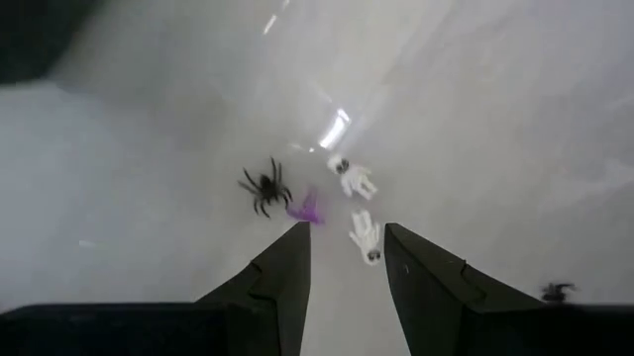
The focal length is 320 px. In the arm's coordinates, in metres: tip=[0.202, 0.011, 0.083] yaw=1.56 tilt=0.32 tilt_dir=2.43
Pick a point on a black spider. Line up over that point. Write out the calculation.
Black spider: pixel (271, 189)
Where the gripper would land: (306, 196)
Error right in the image ~ -0.020 m
Error up in the image ~ 0.005 m
Image right, in the arm's axes = (cos(yaw), sin(yaw)) = (cos(1.56), sin(1.56)) = (0.011, 1.000)
Image up, in the arm's axes = (-sin(yaw), cos(yaw)) = (-1.000, 0.011)
Move = error right * image right + error up * image up = -0.020 * (0.011, 1.000) + 0.005 * (-1.000, 0.011) = (-0.005, -0.020) m
New position = tip + move = (0.202, 0.011) + (-0.005, -0.020) = (0.197, -0.009) m
Distance to move = sqrt((-0.005)**2 + (-0.020)**2) = 0.021 m
Lined up already (within 0.02 m)? 0.021 >= 0.02, so no
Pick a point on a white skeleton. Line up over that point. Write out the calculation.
White skeleton: pixel (355, 182)
Where the gripper would land: (306, 196)
Error right in the image ~ 0.029 m
Error up in the image ~ 0.009 m
Image right, in the arm's axes = (cos(yaw), sin(yaw)) = (cos(1.56), sin(1.56)) = (0.011, 1.000)
Image up, in the arm's axes = (-sin(yaw), cos(yaw)) = (-1.000, 0.011)
Move = error right * image right + error up * image up = 0.029 * (0.011, 1.000) + 0.009 * (-1.000, 0.011) = (-0.009, 0.029) m
New position = tip + move = (0.202, 0.011) + (-0.009, 0.029) = (0.193, 0.040) m
Distance to move = sqrt((-0.009)**2 + 0.029**2) = 0.030 m
Lined up already (within 0.02 m)? 0.030 >= 0.02, so no
